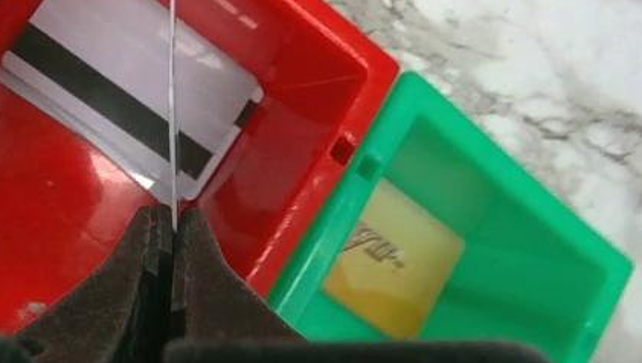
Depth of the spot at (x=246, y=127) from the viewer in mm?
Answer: 259
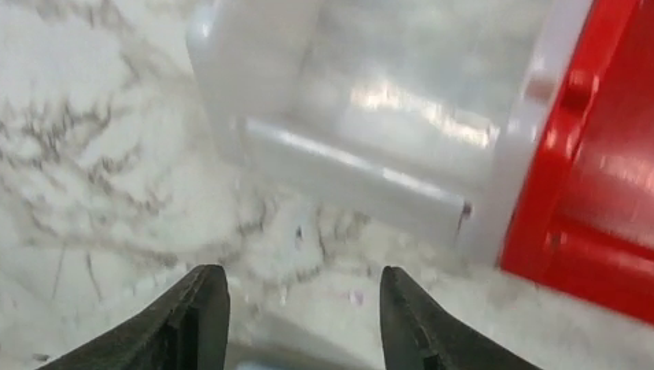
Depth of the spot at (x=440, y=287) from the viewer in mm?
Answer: 249
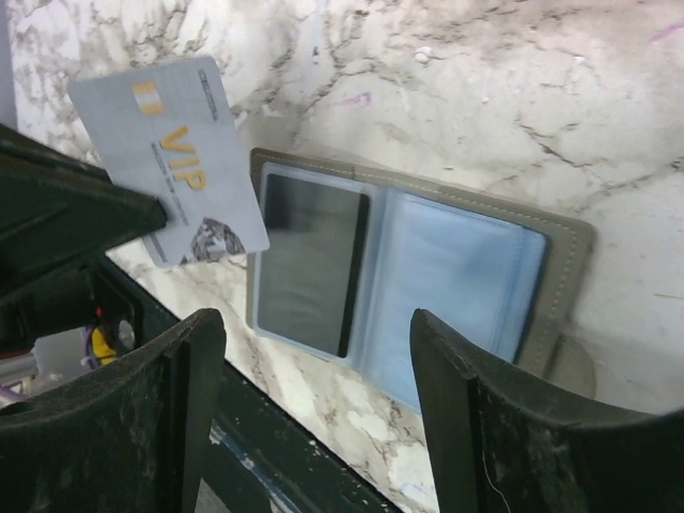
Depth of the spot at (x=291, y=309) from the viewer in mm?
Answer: 239
